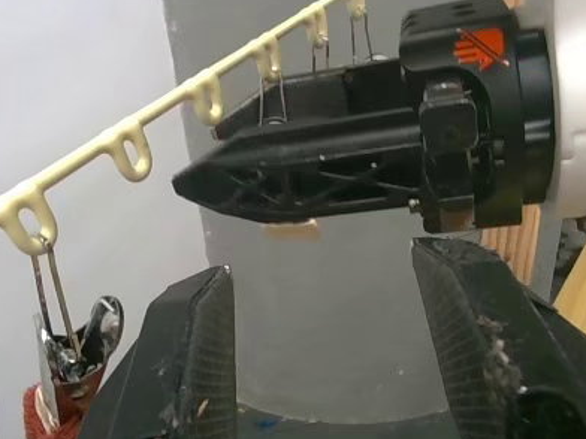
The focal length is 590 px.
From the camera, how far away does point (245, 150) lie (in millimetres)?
158

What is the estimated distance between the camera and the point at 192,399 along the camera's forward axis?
6.8cm

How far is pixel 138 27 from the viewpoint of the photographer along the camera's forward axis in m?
0.859

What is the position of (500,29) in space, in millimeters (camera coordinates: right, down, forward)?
(51, -47, 146)

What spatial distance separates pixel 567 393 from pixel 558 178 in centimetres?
9.7

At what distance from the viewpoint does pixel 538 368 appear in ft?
0.219

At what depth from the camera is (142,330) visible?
7.6cm

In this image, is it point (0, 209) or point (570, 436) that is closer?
point (570, 436)

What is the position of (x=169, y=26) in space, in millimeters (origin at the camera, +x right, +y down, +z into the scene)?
(-185, -289, 882)

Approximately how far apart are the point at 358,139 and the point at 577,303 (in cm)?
42.6

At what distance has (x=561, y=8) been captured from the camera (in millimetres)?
141

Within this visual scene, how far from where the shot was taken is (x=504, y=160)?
0.149 metres

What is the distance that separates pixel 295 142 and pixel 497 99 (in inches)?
2.02

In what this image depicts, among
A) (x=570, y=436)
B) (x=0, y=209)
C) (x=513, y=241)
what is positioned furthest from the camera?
(x=513, y=241)

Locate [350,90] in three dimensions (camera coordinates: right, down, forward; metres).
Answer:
(0.018, -0.040, 0.184)

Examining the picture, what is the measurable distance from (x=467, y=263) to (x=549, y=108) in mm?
78

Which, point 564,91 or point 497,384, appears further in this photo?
point 564,91

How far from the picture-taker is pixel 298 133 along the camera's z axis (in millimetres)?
155

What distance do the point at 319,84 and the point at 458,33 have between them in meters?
0.051

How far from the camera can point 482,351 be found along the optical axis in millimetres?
71

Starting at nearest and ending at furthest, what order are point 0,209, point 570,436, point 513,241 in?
1. point 570,436
2. point 0,209
3. point 513,241

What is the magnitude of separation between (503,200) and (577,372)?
3.70 inches

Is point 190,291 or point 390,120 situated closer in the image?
point 190,291
